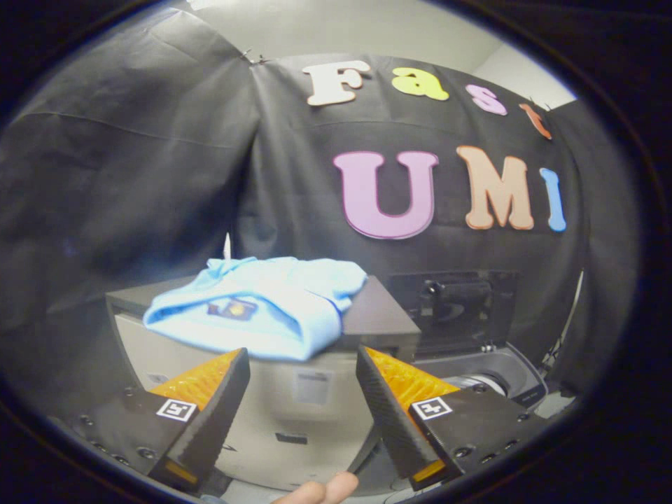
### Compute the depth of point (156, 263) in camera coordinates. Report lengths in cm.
Maybe 38.6 cm.

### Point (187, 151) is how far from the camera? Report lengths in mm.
Approximately 420 mm.

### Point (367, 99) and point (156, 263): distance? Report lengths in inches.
33.3 in or so.

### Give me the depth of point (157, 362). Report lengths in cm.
Roughly 18.0 cm.

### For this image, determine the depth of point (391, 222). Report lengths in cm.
Approximately 65.5 cm.

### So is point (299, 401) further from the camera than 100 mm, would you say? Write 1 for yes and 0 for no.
1

